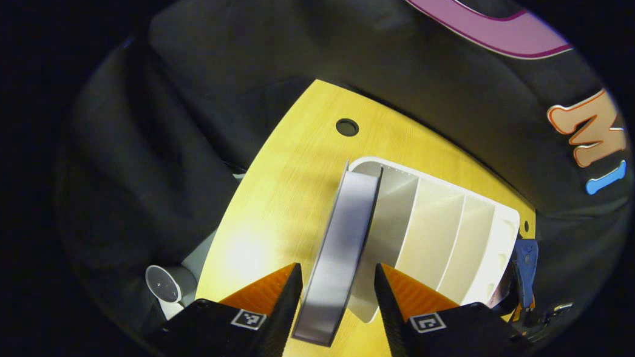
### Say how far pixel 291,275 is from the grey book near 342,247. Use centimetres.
4.7 centimetres

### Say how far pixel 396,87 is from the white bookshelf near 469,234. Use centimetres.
37.5 centimetres

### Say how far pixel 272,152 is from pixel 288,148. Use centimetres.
3.3 centimetres

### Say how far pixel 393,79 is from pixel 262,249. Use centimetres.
45.6 centimetres

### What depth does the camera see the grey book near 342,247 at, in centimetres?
13.9 centimetres

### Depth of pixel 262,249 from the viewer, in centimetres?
30.1 centimetres

